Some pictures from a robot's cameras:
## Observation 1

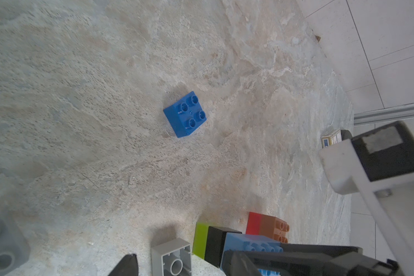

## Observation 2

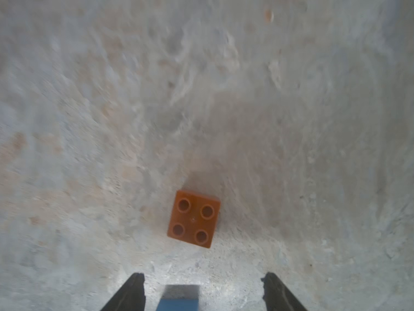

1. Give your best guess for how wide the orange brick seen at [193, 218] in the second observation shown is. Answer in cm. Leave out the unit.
3
